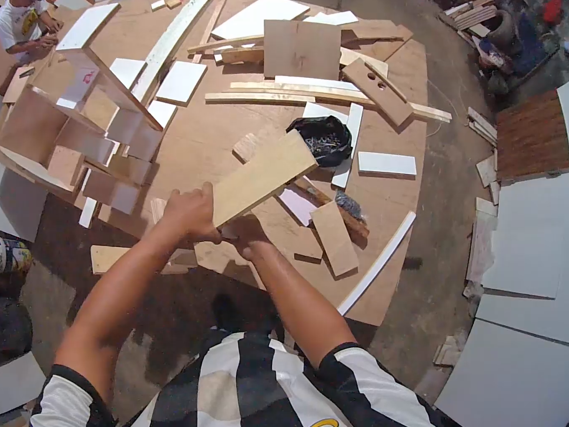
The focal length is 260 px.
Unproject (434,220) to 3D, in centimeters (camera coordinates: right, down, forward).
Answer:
(94.9, 4.1, 141.9)

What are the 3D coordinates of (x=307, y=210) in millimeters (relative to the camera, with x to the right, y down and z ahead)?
(66, -10, 748)

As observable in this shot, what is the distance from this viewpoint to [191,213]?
45.2 cm

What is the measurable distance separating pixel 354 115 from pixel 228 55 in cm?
49.1

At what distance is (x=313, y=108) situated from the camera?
0.796 meters

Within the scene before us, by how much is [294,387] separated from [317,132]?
2.277ft

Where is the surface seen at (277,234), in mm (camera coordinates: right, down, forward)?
(-20, 63, 768)

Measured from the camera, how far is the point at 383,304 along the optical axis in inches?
30.64

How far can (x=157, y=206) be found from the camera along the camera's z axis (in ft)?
1.546

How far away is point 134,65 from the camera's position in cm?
53.0

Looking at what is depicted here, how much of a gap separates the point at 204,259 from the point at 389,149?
694 mm

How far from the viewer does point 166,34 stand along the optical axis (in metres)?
0.824

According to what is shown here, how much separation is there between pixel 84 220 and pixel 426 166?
5.843 ft

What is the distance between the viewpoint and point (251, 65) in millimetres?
827

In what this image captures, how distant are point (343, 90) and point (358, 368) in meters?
0.827

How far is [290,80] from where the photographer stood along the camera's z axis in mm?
819

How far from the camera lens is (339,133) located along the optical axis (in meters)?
0.770
